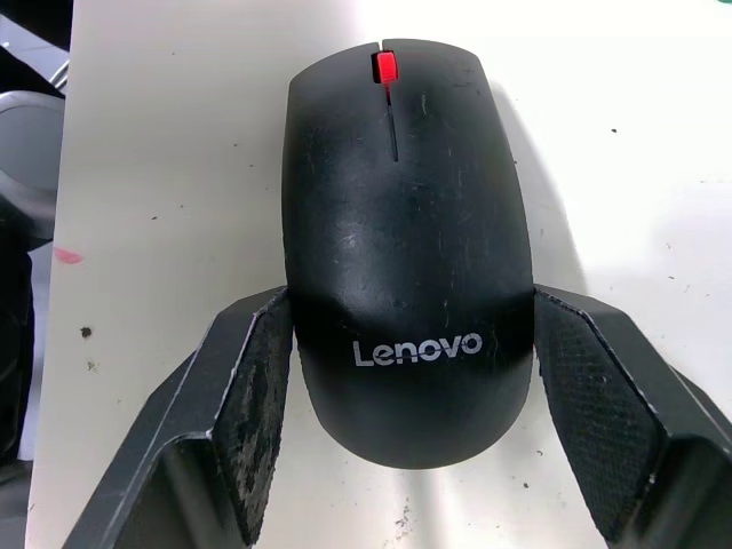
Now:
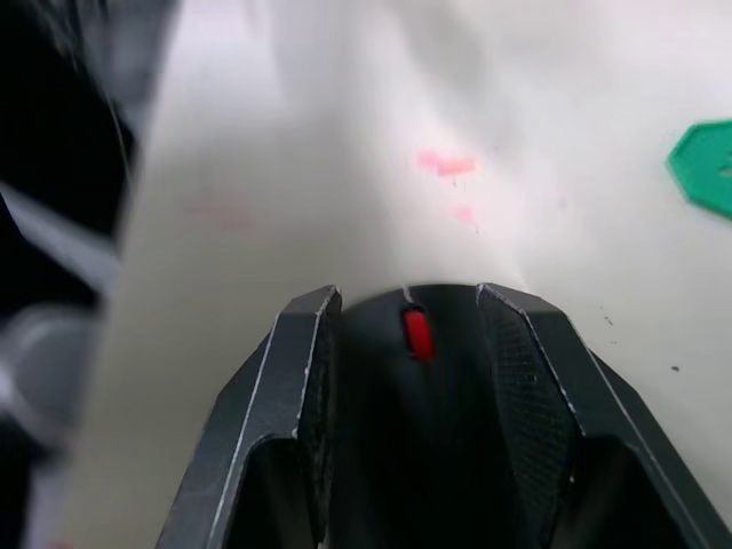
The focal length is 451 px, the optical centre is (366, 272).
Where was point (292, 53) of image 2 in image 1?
out of view
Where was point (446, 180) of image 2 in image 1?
out of view
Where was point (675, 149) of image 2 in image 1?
out of view
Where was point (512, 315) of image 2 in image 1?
on the gripper
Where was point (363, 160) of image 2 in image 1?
out of view
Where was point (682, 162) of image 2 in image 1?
out of view
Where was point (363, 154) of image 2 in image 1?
out of view
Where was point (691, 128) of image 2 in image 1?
out of view
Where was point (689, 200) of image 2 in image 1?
out of view
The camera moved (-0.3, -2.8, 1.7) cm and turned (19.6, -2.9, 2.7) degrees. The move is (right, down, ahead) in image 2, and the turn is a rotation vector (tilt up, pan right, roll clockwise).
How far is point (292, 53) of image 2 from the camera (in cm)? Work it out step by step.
Match in image 1: out of view, so can't triangulate
Estimated depth ≈ 22.8 cm
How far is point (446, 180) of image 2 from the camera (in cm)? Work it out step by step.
Match in image 1: out of view, so can't triangulate
Estimated depth ≈ 16.9 cm
